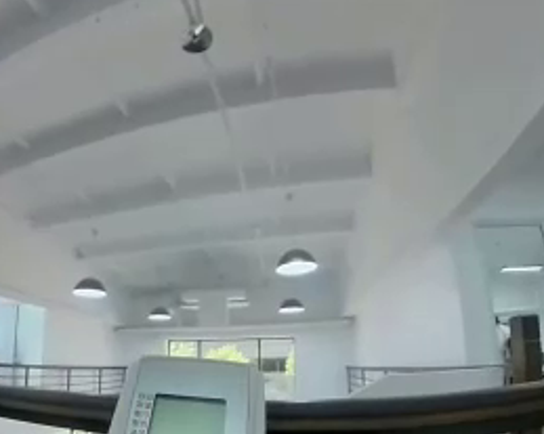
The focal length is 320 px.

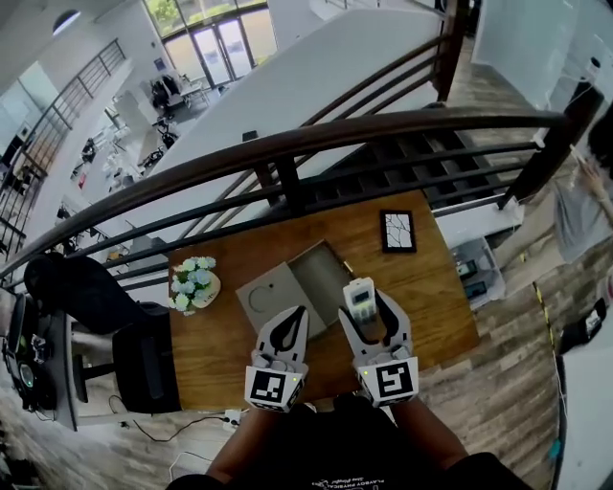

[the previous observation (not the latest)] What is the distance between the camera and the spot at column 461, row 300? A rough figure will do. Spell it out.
two hundred eighty-five centimetres
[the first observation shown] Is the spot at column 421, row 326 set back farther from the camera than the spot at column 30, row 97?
yes
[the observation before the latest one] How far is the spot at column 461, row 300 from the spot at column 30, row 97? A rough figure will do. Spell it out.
four hundred fifty-six centimetres
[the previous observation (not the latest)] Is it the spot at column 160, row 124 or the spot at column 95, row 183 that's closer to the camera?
the spot at column 160, row 124
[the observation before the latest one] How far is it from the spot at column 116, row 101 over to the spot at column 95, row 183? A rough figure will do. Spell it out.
one hundred fifty-eight centimetres
